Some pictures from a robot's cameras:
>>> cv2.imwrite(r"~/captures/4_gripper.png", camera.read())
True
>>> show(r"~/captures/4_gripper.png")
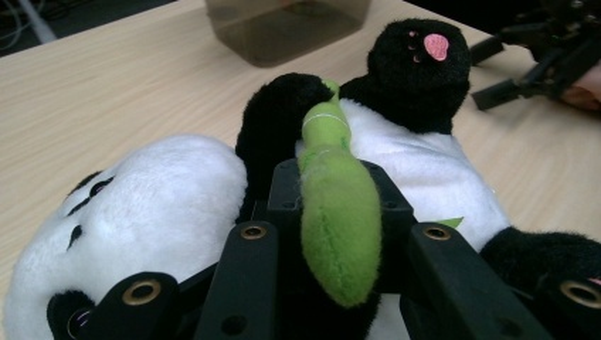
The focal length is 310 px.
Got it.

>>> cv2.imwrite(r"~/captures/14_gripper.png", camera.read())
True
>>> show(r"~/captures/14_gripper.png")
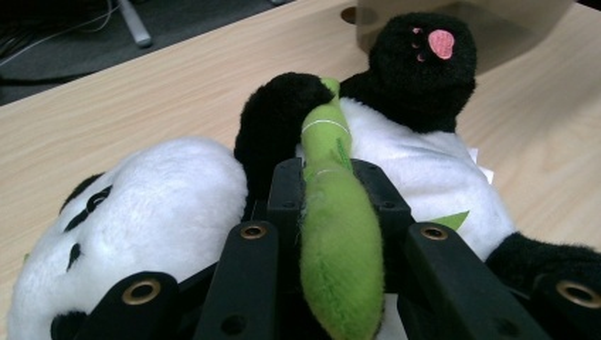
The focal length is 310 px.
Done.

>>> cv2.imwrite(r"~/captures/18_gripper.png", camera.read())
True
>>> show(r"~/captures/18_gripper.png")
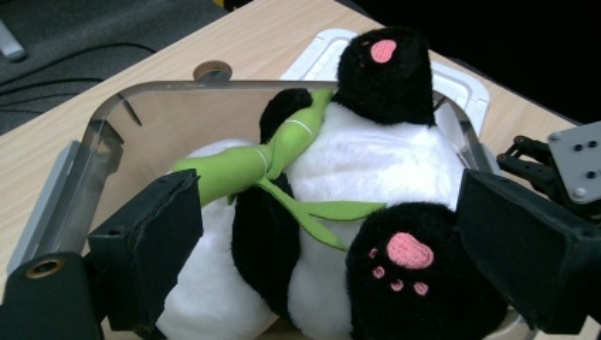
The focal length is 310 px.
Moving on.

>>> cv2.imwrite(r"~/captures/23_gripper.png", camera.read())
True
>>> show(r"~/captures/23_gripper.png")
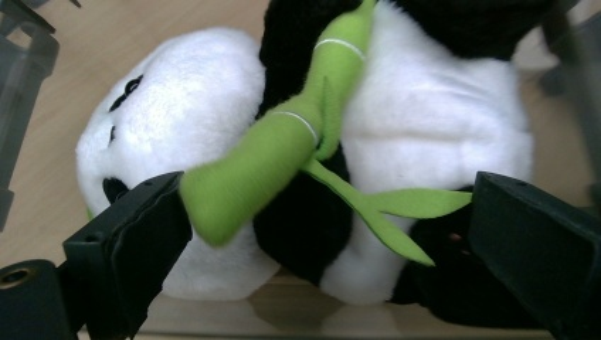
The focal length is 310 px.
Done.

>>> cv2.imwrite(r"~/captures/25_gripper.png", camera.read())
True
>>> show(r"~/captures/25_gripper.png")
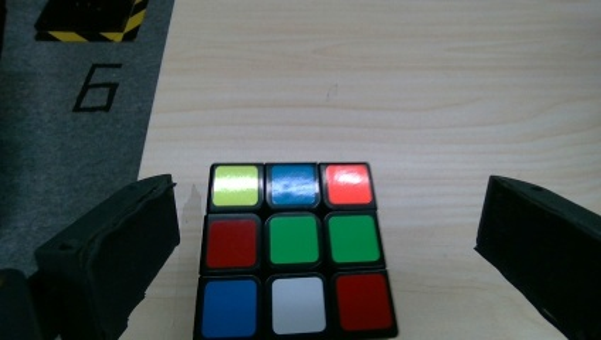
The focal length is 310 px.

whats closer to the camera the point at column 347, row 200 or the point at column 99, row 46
The point at column 347, row 200 is nearer the lens.
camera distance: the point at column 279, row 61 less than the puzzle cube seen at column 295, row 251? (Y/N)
N
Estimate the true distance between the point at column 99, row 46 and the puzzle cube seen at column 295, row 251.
roughly 133.1 cm
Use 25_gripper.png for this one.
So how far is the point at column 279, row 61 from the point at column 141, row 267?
Somewhere around 17.3 cm.
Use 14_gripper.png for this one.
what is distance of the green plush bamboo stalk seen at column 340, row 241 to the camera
That's 6.5 cm.
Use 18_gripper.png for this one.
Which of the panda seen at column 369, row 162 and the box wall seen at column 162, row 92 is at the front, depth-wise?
Looks like the panda.
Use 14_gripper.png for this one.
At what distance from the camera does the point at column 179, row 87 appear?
Looks like 32.0 cm.
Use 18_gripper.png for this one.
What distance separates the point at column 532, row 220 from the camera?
Its depth is about 6.7 cm.
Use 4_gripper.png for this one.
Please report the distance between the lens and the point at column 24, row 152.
Its depth is about 28.4 cm.
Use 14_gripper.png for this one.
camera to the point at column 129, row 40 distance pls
Its depth is about 153.9 cm.
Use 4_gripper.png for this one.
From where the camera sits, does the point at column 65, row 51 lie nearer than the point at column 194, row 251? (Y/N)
N
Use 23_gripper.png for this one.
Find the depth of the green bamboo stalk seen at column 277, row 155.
Roughly 8.6 cm from the viewpoint.
